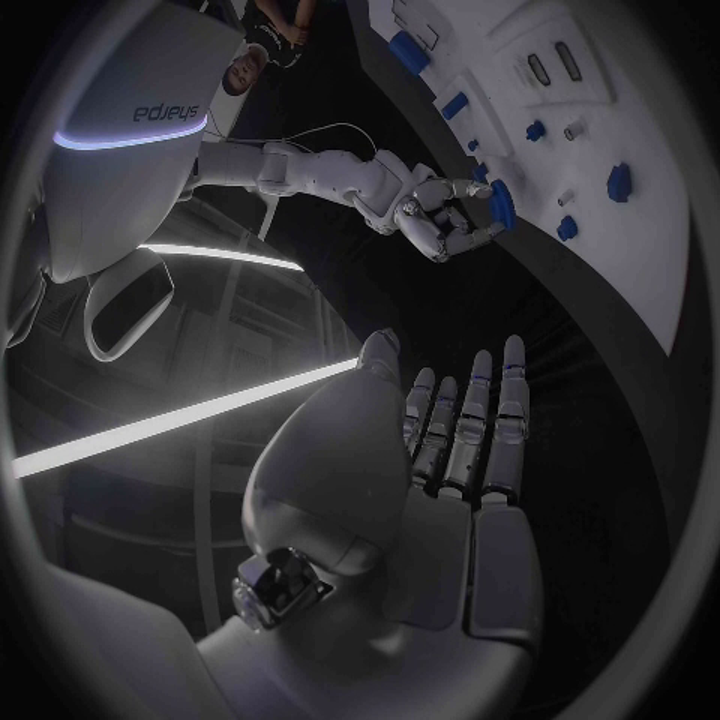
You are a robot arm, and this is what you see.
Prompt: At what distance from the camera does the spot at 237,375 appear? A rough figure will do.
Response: Its depth is about 220 cm.

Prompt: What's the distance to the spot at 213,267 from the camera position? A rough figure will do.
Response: The depth is 230 cm.

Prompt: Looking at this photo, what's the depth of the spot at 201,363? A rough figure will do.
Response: It's 202 cm away.

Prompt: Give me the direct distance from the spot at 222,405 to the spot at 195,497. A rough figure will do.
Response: 117 cm

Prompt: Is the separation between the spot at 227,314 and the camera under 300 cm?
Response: yes

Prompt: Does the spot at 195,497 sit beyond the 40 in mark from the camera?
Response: yes

